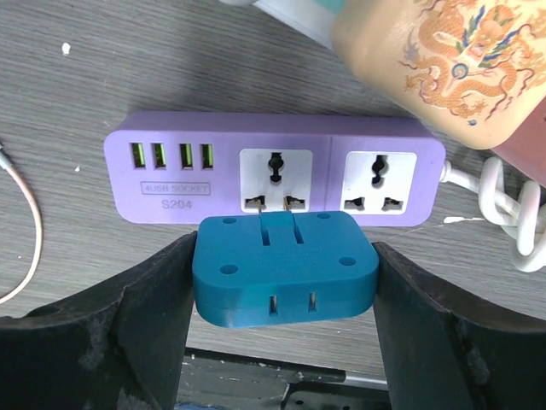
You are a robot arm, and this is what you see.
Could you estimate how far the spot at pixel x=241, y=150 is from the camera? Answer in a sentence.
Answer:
I'd say 169 millimetres.
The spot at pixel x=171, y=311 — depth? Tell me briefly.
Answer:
Around 117 millimetres.
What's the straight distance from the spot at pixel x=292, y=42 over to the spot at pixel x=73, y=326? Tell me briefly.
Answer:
Estimated: 154 millimetres.
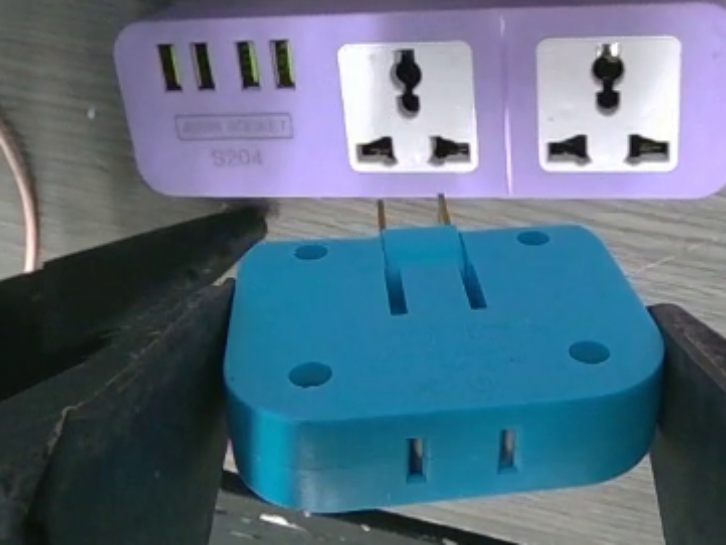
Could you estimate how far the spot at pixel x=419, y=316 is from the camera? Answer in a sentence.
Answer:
I'd say 134 millimetres.
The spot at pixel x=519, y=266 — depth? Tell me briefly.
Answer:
Around 144 millimetres.
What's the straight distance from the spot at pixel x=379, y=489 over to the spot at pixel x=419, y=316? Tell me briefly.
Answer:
Estimated: 27 millimetres.
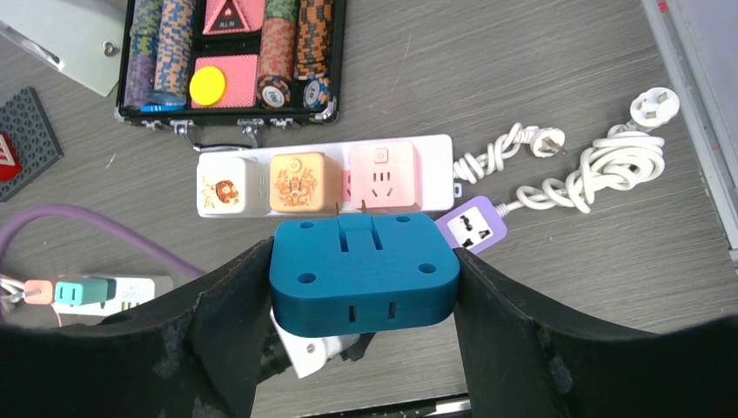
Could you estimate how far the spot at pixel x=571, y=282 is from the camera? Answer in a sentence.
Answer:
I'd say 379 millimetres.
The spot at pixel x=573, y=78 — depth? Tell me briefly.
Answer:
Around 392 millimetres.
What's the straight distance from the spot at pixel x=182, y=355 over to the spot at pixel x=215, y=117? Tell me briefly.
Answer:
Estimated: 421 millimetres.
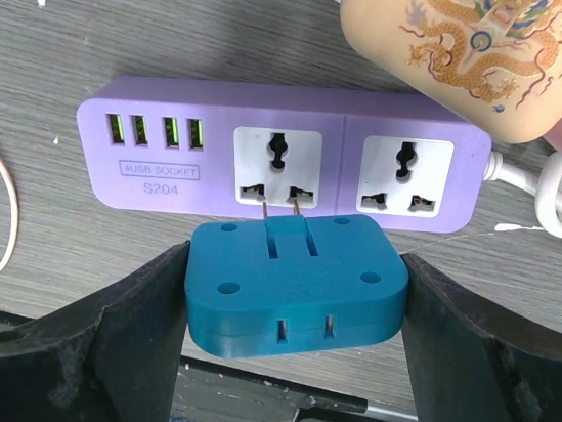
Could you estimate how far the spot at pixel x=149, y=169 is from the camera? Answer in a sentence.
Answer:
I'd say 182 millimetres.
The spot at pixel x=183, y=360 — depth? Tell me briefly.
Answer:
Around 290 millimetres.
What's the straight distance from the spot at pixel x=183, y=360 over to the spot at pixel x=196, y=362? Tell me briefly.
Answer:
Estimated: 8 millimetres.
